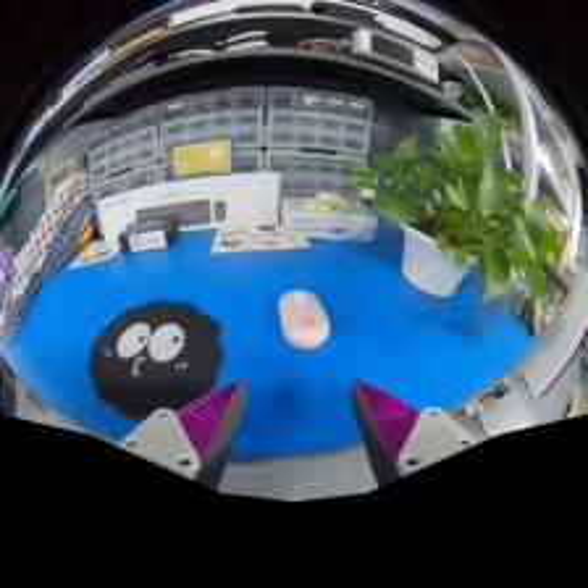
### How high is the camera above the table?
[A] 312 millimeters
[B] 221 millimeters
B

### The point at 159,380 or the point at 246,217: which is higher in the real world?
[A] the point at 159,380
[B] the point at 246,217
B

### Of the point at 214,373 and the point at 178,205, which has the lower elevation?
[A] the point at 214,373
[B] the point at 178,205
A

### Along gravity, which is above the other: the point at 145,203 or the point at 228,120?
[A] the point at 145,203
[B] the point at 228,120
B

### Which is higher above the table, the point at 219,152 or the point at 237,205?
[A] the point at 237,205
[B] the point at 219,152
B

